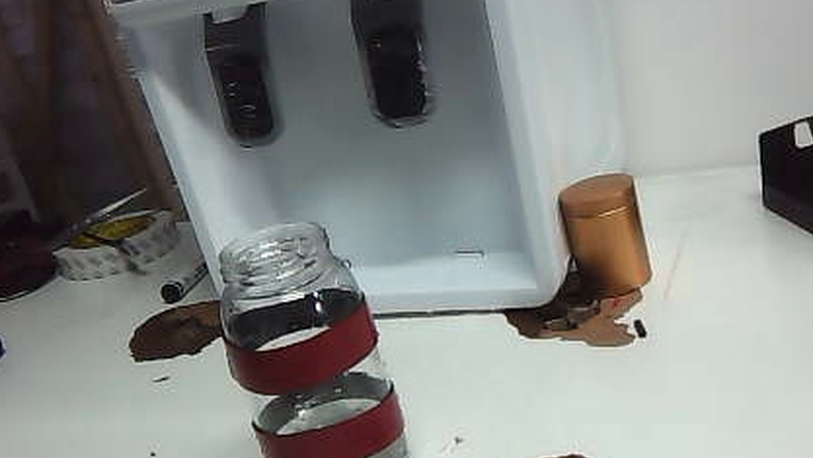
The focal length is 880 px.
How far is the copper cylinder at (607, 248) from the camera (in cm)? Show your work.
Real span ~ 7.4 cm
Endpoints: (593, 178), (617, 295)
Span in the image = sqrt((617 - 593)**2 + (295 - 178)**2) = 119 px
Distance from the camera = focal length * real span / span in the image = 880 * 7.4 / 119 = 54.7 cm
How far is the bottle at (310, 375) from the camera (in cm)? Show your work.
Real span ~ 5.6 cm
Endpoints: (252, 395), (377, 353)
Span in the image = sqrt((377 - 252)**2 + (395 - 353)**2) = 132 px
Distance from the camera = focal length * real span / span in the image = 880 * 5.6 / 132 = 37.3 cm
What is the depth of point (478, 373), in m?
0.496
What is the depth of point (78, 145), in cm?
195.8
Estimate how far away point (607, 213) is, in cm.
53.2
